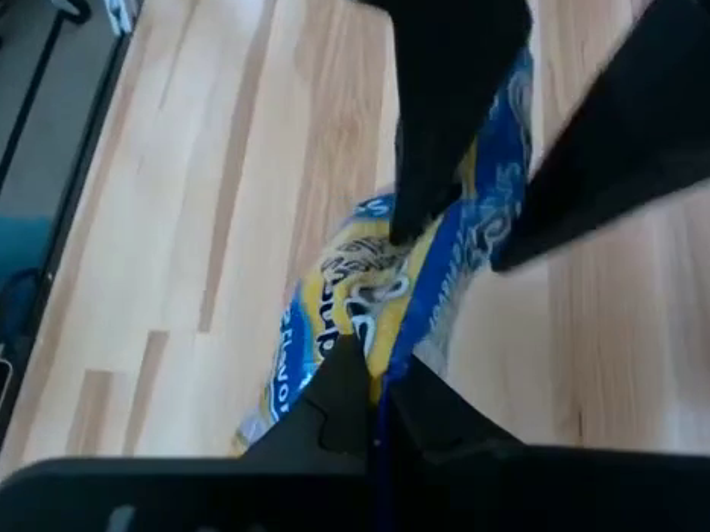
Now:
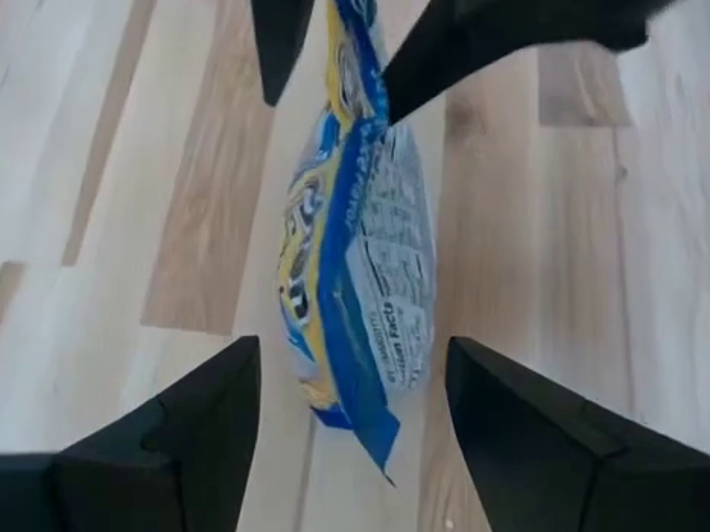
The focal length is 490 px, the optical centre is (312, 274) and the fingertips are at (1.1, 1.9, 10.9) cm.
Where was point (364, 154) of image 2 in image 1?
[459, 240]
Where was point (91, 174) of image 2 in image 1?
[217, 245]
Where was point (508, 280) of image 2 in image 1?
[631, 323]
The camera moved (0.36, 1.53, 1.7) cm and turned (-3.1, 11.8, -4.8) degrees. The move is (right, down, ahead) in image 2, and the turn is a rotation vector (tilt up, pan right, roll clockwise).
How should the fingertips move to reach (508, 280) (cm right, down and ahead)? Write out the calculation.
Match in image 1: (631, 323)
Lens distortion: small
With the camera's turn undone = (631, 323) rotated by (3.1, -11.8, 4.8) degrees = (498, 313)
Disparity in y = 313 - 280 = 33 px
Pixels from centre = 313 - 274 = 39 px
Depth = (focal length * move down - pixels from centre * move ahead) / disparity = (490 * 1.53 - 39 * 1.7) / 33 = (749.7 - 66.3) / 33 = 683.4 / 33 = 20.7 cm
Right of the camera = (x - centre x) * depth / focal length = (508 - 312) * 20.7 / 490 = 8.3 cm
Down from the camera = (y - centre y) * depth / focal length = (280 - 274) * 20.7 / 490 = 0.3 cm
From the fingertips = (right, down, depth) - fingertips = (8.3, 0.3, 20.7) - (1.1, 1.9, 10.9) = (7.2, -1.6, 9.8) cm
Would the fingertips close on that exact spot? no
